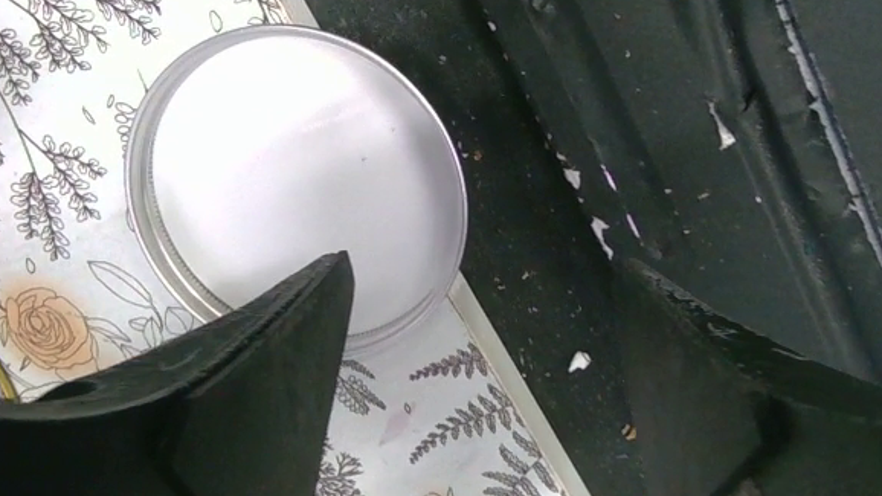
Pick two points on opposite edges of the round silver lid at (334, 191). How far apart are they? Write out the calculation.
Physical size: about 8.8 cm
Edge pixels: (128, 143), (465, 222)
Apparent size = sqrt((465 - 128)^2 + (222 - 143)^2) = 346 px
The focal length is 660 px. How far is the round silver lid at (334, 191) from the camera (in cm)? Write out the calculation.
Distance = focal length * physical size / apparent size = 660 * 8.8 / 346 = 16.8 cm
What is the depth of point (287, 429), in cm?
10.6
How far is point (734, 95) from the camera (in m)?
0.152
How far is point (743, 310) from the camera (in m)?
0.167
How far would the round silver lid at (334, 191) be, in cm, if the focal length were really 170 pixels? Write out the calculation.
Distance = focal length * physical size / apparent size = 170 * 8.8 / 346 = 4.3 cm
